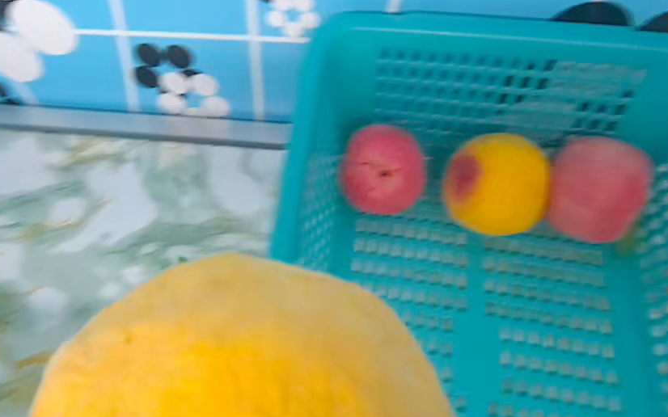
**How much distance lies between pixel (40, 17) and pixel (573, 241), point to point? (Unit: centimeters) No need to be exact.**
43 cm or so.

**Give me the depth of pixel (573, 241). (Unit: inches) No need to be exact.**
Looks like 17 in.

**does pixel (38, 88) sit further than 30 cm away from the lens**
Yes

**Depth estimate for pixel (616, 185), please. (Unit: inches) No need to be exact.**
Somewhere near 15 in.

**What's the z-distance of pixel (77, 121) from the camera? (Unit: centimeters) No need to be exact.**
Approximately 45 cm.

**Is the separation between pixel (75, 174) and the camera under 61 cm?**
Yes

